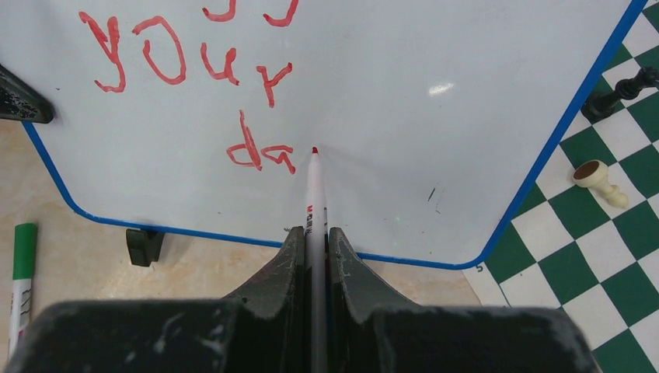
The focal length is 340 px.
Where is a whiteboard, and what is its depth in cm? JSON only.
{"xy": [427, 87], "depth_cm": 16.5}
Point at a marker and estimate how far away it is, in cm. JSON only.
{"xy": [316, 202], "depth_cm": 15.3}
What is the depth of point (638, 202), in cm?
27.5
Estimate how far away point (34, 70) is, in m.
0.176
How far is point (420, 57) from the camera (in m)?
0.157
